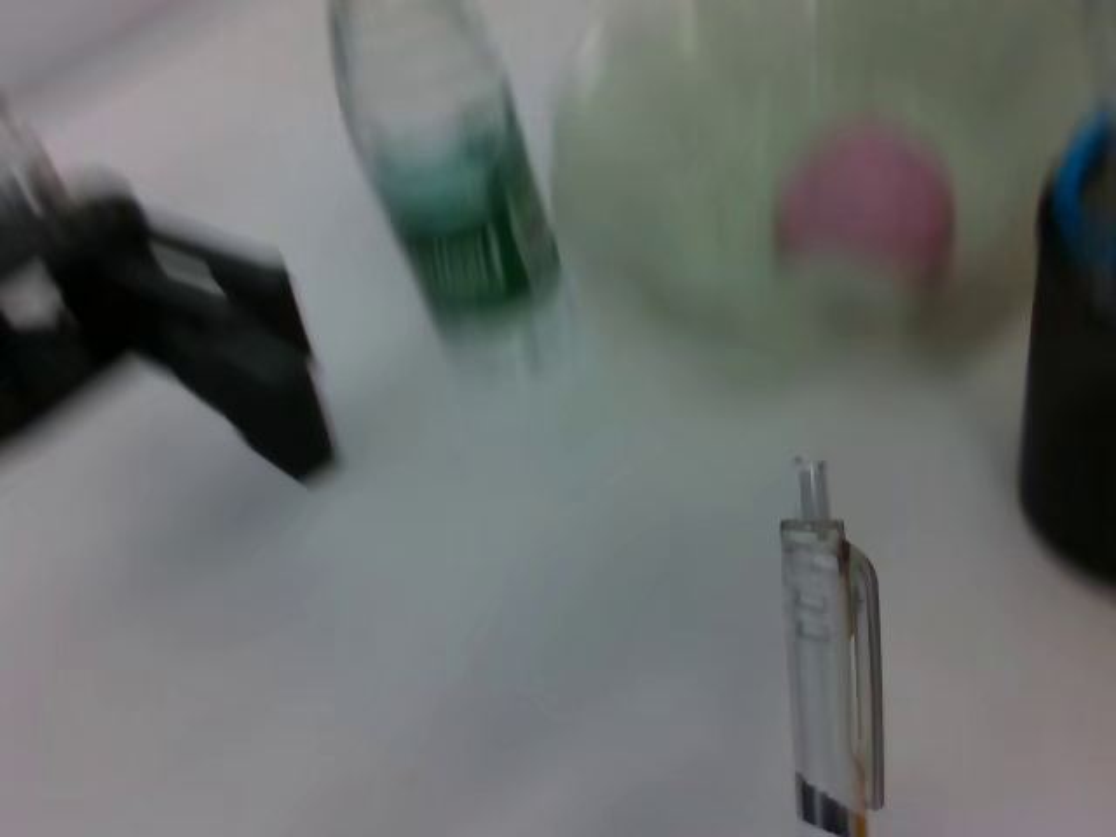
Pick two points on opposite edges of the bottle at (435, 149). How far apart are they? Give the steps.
Physical size ~ 5.7 cm
Endpoints: (367, 171), (518, 124)
Apparent size = sqrt((518 - 367)**2 + (171 - 124)**2) = 158 px
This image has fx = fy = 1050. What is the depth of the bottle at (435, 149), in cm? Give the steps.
Depth = focal length * physical size / apparent size = 1050 * 5.7 / 158 = 37.9 cm
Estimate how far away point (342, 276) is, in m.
0.54
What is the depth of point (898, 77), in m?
0.48
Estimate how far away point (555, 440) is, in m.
0.43
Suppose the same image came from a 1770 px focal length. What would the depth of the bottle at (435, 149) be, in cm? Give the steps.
Depth = focal length * physical size / apparent size = 1770 * 5.7 / 158 = 63.9 cm
